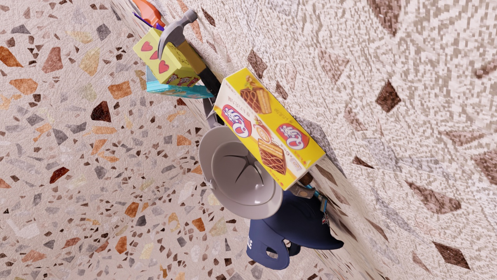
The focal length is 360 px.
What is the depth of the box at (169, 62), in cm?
93.3
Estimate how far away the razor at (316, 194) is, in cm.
96.2
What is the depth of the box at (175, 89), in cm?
110.3
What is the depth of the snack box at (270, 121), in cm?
69.8
